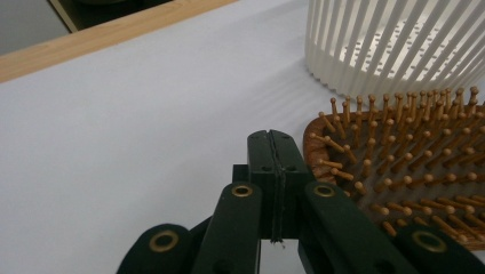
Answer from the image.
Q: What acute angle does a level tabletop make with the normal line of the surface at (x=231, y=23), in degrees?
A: 90
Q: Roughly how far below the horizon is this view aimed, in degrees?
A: 54
